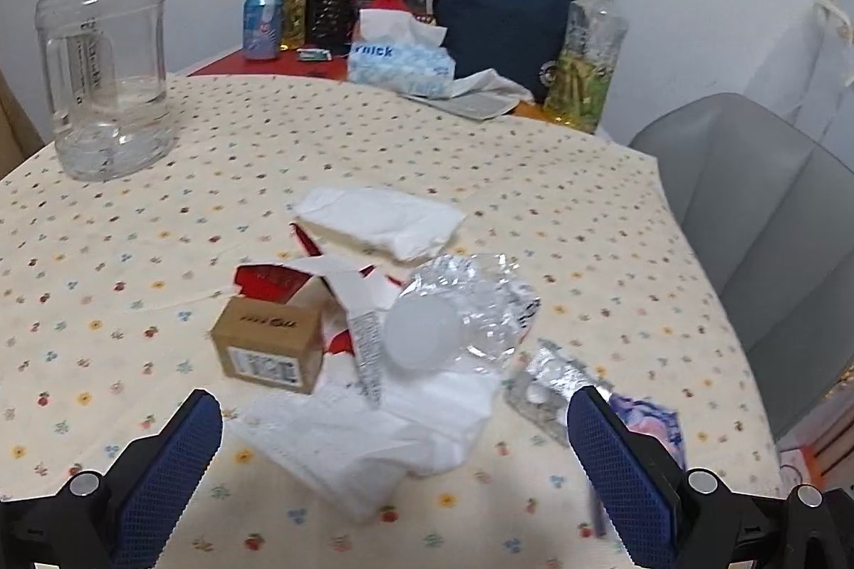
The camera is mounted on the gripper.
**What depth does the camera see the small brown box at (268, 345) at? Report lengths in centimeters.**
about 17.9cm

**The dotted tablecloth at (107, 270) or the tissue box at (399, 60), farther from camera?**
the tissue box

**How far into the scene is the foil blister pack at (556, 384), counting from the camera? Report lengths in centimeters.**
about 18.5cm

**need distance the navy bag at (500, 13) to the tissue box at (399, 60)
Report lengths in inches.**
about 7.5in

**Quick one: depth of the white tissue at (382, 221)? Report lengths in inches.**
about 10.8in

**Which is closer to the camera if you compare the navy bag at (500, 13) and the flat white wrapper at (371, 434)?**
the flat white wrapper

